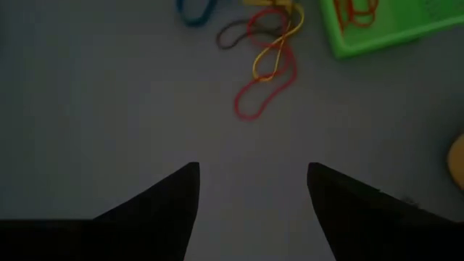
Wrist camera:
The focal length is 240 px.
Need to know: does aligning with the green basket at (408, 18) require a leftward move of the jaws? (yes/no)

No.

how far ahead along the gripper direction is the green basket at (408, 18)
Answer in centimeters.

16.4 centimeters.

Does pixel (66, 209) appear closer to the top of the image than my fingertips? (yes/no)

No.

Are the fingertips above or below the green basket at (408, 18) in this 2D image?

Below.

